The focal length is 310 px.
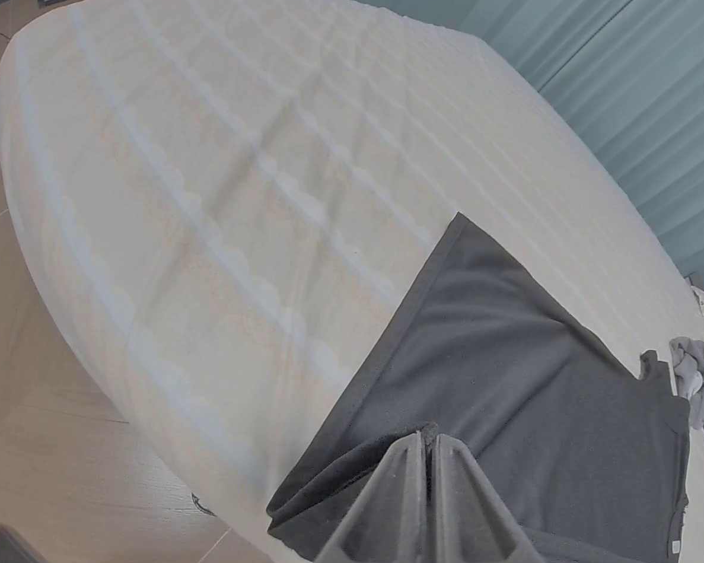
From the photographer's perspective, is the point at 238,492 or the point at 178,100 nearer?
the point at 238,492

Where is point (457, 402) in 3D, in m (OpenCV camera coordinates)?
(0.075, 0.091, 0.209)

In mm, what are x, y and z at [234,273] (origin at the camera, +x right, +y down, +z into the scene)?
(-78, -6, 204)

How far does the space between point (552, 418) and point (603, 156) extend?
61.95 inches

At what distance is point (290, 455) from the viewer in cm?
16.5

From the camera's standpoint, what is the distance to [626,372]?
1.015 ft

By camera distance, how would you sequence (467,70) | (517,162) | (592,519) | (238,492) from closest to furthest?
(238,492) < (592,519) < (517,162) < (467,70)

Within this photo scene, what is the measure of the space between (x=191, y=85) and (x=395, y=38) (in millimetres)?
483

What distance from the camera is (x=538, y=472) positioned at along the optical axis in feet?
0.651

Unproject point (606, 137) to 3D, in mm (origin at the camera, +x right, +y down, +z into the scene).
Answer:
(1197, -732, 1079)

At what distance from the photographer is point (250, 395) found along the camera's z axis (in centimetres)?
17.4

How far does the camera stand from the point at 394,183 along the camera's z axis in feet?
1.007

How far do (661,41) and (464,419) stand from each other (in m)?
1.773

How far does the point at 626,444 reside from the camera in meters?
0.251

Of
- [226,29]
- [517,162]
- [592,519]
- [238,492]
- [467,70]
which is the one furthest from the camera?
[467,70]

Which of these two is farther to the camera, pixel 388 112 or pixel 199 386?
pixel 388 112

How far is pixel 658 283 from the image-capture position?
23.08 inches

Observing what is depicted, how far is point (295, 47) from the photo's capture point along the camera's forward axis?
36.4 centimetres

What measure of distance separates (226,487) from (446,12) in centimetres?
205.2

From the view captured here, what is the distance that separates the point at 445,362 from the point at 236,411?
14.9cm

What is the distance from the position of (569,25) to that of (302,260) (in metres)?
1.715

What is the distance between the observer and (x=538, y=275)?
0.337m

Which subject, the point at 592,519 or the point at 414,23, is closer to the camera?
the point at 592,519
